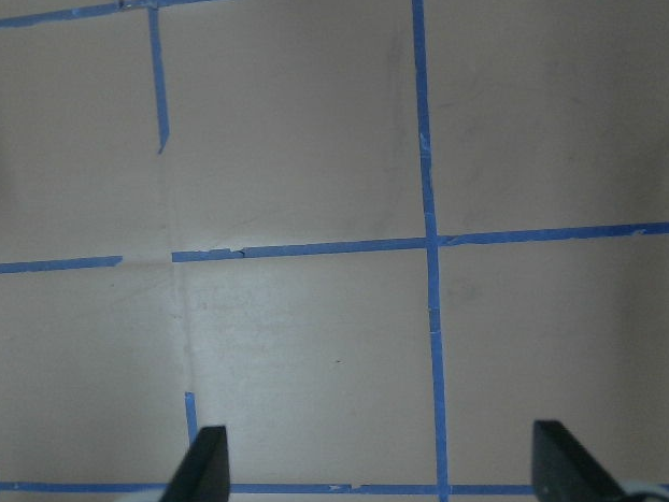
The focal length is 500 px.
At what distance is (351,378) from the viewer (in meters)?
0.480

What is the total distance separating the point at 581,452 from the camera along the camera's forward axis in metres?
0.123

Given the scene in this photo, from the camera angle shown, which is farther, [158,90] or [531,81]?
[158,90]

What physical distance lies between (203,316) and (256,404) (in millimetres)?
102

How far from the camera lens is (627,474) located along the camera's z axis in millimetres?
454

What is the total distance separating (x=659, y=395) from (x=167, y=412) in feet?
1.535

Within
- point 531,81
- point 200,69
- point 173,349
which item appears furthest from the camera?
point 173,349

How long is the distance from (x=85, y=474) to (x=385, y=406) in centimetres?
32.8

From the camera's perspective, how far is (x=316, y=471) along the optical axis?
49.4cm

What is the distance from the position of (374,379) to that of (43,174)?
1.259 ft

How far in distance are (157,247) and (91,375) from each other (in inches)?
6.05

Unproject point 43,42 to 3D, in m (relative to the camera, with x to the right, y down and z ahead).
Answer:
(-0.281, -0.202, 0.485)

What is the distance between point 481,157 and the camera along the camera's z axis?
1.455ft

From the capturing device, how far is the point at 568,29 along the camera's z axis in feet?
1.389

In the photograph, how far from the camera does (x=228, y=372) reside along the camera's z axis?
495 mm

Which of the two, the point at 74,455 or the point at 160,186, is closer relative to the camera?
the point at 160,186

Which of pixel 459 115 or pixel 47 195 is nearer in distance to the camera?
pixel 459 115

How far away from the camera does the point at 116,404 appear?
51.5 centimetres

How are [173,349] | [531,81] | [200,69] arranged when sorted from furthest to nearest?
[173,349] > [200,69] > [531,81]

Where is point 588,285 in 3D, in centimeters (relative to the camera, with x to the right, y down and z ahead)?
(22.6, 3.1, 44.3)

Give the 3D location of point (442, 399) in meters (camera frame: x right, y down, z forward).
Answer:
(0.102, 0.140, 0.470)

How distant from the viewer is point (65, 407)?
52.3 cm

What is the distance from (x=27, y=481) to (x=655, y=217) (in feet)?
2.228
